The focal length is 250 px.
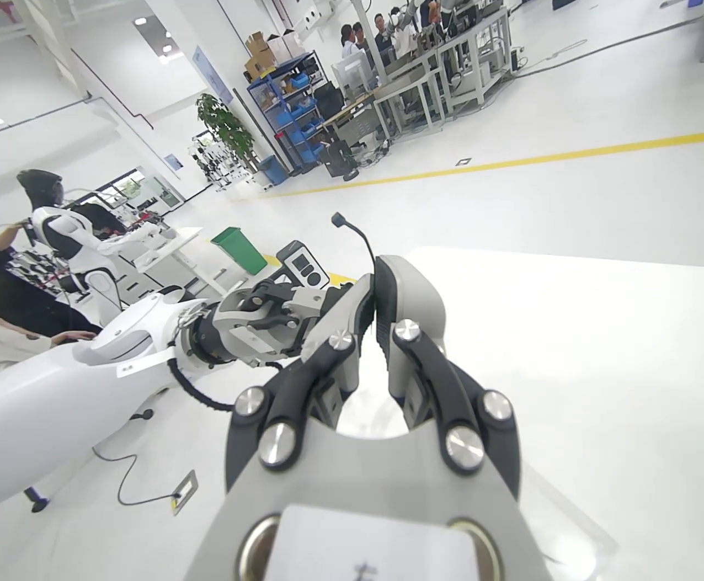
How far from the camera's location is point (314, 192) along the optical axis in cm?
380.6

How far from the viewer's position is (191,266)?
2.478 m

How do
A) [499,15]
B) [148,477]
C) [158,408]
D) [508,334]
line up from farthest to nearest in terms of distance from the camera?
[499,15], [158,408], [148,477], [508,334]

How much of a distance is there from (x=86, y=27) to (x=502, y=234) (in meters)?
7.675

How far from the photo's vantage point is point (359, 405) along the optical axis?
1.251 feet

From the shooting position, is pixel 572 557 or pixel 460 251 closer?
pixel 572 557

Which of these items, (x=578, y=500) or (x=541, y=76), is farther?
(x=541, y=76)

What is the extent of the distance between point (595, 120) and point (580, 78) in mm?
1156

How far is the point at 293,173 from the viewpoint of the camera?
5.153 meters

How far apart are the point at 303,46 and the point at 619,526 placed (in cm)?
609.3

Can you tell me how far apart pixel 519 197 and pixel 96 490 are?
10.294 feet

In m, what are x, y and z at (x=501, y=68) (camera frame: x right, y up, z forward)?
(2.086, 3.101, 3.016)

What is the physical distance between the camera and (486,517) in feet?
0.159

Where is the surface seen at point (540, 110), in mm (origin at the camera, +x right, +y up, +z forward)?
(1874, 1790, 2144)

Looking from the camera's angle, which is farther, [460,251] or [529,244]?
[529,244]

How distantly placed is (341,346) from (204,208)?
6.685 metres

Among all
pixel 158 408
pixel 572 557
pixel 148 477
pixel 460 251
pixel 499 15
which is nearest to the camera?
pixel 572 557

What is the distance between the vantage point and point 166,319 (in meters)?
0.263

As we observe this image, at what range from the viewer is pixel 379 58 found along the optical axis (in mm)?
3317

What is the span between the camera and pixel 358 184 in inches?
123.61

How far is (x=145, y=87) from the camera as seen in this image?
5007mm

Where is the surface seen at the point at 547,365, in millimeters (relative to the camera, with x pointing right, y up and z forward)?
(238, -90, 285)

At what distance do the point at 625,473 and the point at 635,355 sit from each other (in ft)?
0.398
